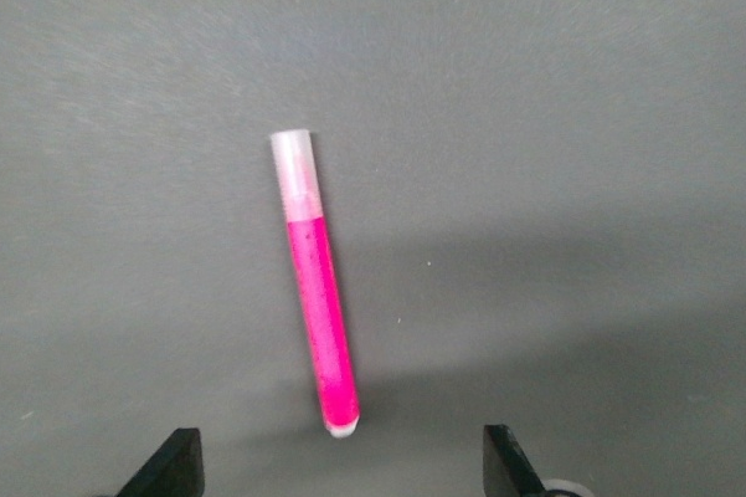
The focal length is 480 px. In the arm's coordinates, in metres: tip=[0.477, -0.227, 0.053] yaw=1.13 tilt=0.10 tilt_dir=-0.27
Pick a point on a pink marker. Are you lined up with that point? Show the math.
Pink marker: pixel (292, 149)
Where the gripper would land: (349, 394)
Error right in the picture ≈ -0.020 m
Error up in the picture ≈ 0.106 m
Picture right, in the arm's axes = (cos(yaw), sin(yaw)) = (cos(1.13), sin(1.13)) = (0.427, 0.904)
Picture up, in the arm's axes = (-sin(yaw), cos(yaw)) = (-0.904, 0.427)
Move = error right × picture right + error up × picture up = -0.020 × (0.427, 0.904) + 0.106 × (-0.904, 0.427) = (-0.104, 0.027) m
Goal = tip + move = (0.477, -0.227) + (-0.104, 0.027) = (0.373, -0.200) m
Distance to move = √((-0.104)² + 0.027²) = 0.107 m
Lined up (within 0.02 m)? 0.107 ≥ 0.02, so no
